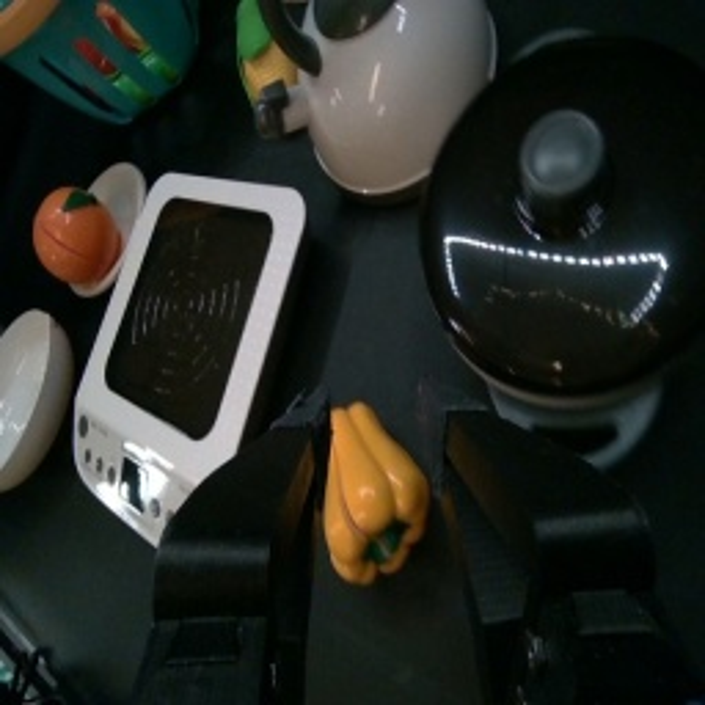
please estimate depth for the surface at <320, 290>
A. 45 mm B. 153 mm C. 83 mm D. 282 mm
D

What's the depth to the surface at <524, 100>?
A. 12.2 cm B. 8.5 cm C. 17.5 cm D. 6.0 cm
C

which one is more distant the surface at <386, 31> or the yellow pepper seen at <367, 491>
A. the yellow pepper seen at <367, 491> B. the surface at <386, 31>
B

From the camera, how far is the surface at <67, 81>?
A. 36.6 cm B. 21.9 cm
A

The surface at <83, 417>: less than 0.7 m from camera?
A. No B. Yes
B

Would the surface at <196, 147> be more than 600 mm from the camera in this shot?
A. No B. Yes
A

